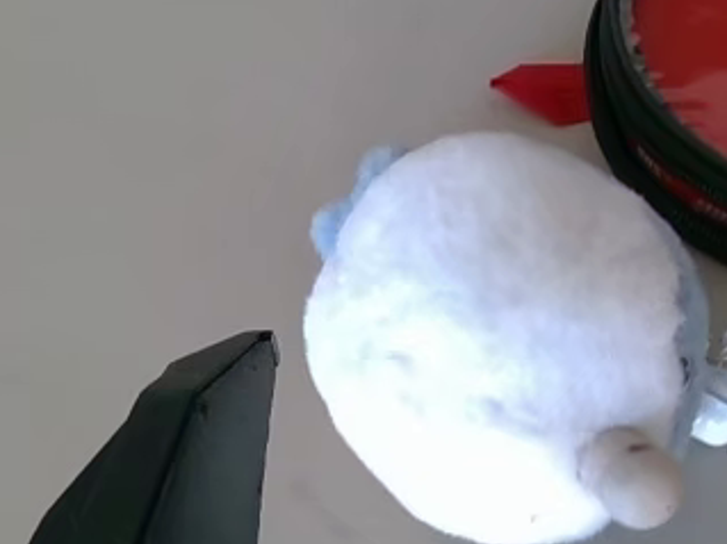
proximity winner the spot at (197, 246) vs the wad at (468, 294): wad at (468, 294)
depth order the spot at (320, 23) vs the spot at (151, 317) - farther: spot at (320, 23)
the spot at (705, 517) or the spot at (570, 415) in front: spot at (570, 415)
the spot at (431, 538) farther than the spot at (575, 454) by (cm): 5.6
